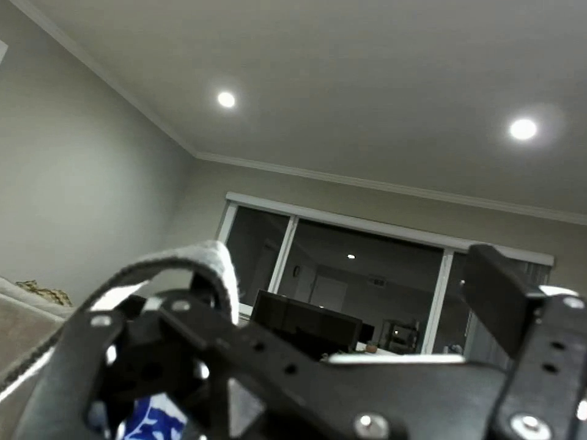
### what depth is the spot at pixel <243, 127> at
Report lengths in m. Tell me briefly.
Close to 3.78 m.

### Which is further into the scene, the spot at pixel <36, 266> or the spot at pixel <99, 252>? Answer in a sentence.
The spot at pixel <99, 252> is the farther one.

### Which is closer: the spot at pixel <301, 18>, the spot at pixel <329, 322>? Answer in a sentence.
The spot at pixel <301, 18> is closer.

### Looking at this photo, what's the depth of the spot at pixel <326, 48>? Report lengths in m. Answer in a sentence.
It's roughly 2.52 m from the lens.

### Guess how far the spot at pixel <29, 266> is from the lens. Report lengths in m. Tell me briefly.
Depth: 3.25 m.

